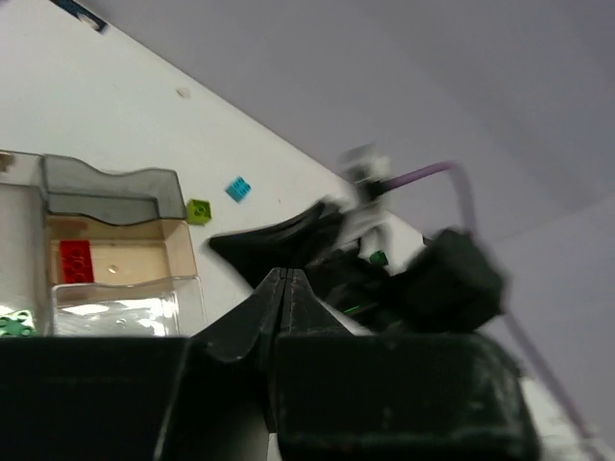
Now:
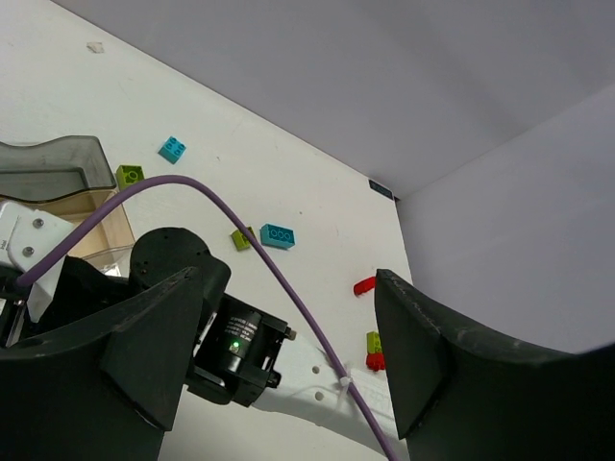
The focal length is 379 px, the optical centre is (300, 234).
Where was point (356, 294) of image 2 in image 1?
hidden
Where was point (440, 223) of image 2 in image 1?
hidden
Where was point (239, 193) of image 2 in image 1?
hidden
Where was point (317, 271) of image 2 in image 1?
hidden
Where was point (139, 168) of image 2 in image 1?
[207, 203]
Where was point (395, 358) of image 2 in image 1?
on the gripper
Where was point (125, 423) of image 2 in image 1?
on the gripper
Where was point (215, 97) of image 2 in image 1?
[283, 144]
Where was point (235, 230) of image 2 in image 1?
hidden
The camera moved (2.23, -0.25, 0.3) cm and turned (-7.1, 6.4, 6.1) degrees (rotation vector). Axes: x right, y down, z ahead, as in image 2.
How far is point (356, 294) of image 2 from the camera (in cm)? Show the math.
Match in image 1: hidden, so can't triangulate
Estimated depth: about 81.7 cm
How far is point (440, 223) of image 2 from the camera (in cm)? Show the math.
Match in image 1: hidden, so can't triangulate
Estimated depth: about 105.4 cm
